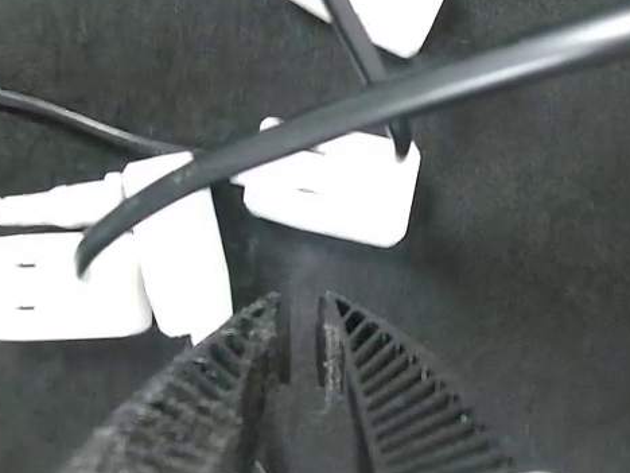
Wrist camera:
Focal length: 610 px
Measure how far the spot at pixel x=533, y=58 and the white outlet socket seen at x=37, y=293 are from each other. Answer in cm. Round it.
approximately 14 centimeters
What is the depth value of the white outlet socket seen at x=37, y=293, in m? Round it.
approximately 0.17 meters
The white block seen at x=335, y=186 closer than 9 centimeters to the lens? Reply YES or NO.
NO
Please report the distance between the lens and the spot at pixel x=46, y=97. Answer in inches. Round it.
approximately 8 inches
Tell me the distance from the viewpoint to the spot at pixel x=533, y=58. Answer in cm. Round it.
approximately 7 centimeters
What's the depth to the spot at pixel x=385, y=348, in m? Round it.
approximately 0.11 meters
